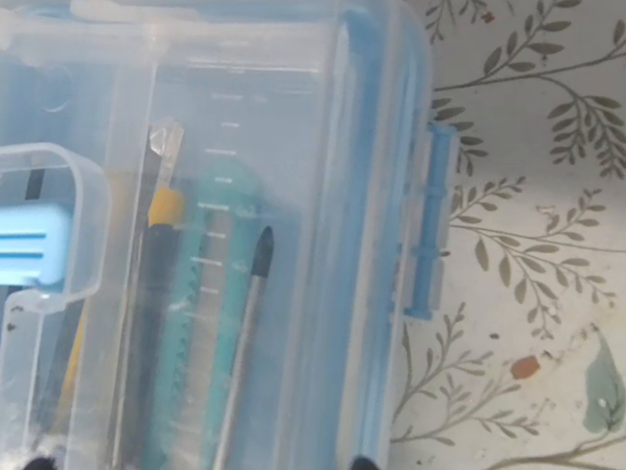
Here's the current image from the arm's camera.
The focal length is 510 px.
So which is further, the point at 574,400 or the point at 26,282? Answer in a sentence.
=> Between the point at 26,282 and the point at 574,400, the one that lies farther from the camera is the point at 574,400.
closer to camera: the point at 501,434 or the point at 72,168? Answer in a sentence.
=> Comparing the point at 501,434 and the point at 72,168, the smaller distance from the camera belongs to the point at 72,168.
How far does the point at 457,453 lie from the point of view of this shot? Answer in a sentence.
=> From the viewpoint of this photo, the point at 457,453 is 21.4cm away.
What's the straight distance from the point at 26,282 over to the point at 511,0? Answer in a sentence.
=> The distance separating the point at 26,282 and the point at 511,0 is roughly 19.9cm.
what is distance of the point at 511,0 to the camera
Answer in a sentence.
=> The distance from the camera to the point at 511,0 is 21.2cm.
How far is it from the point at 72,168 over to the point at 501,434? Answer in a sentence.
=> The direct distance between the point at 72,168 and the point at 501,434 works out to 17.9cm.
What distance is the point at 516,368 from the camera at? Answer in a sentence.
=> The point at 516,368 appears at a camera distance of 21.1cm.
